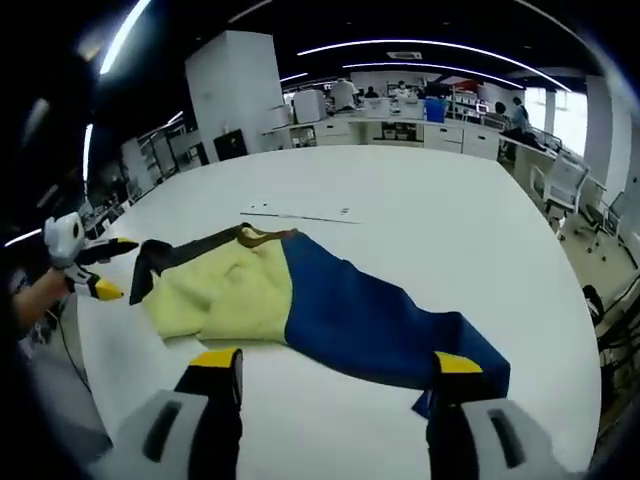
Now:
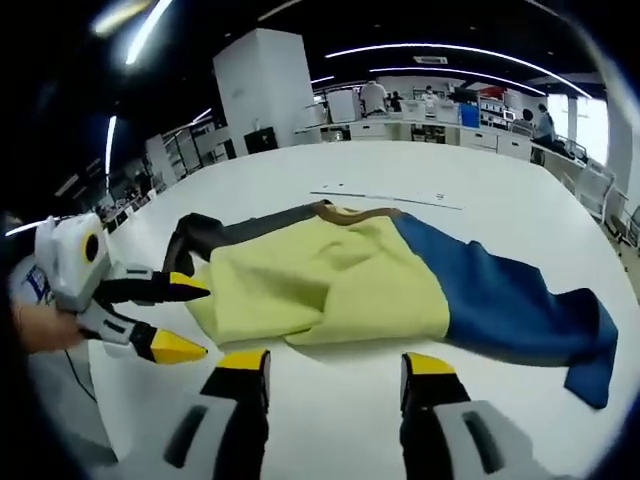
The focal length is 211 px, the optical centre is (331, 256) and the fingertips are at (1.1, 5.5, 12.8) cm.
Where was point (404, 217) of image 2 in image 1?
[298, 238]
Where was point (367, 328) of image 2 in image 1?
[230, 330]
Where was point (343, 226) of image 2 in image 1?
[249, 248]
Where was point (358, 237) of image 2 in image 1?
[255, 258]
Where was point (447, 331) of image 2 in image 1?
[285, 338]
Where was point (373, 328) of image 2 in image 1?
[233, 331]
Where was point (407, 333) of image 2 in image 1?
[256, 336]
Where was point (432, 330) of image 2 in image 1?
[271, 336]
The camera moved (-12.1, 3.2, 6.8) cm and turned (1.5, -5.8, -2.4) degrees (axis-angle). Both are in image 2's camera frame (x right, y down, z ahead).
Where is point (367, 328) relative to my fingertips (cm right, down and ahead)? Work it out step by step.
Match in image 1: (230, 330)
Lens distortion: too large to triangulate
Depth ≈ 14.5 cm
Right of the camera ≈ 2.6 cm
Down from the camera ≈ 5.2 cm
From the fingertips = (right, down, depth) − fingertips = (2.6, 5.2, 14.5) − (1.1, 5.5, 12.8) = (1.5, -0.3, 1.7) cm
Would closing now pinch that exact spot? no
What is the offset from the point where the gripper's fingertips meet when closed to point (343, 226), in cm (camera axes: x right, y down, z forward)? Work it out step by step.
Match in image 1: (249, 248)
Lens distortion: too large to triangulate
Depth ≈ 28.2 cm
Right of the camera = (x − centre x) × depth ÷ focal length = (343 − 331) × 28.2 ÷ 211 = 1.6 cm
Down from the camera = (y − centre y) × depth ÷ focal length = (226 − 256) × 28.2 ÷ 211 = -4.0 cm
From the fingertips = (right, down, depth) − fingertips = (1.6, -4.0, 28.2) − (1.1, 5.5, 12.8) = (0.5, -9.5, 15.4) cm
Would closing now pinch that exact spot? no
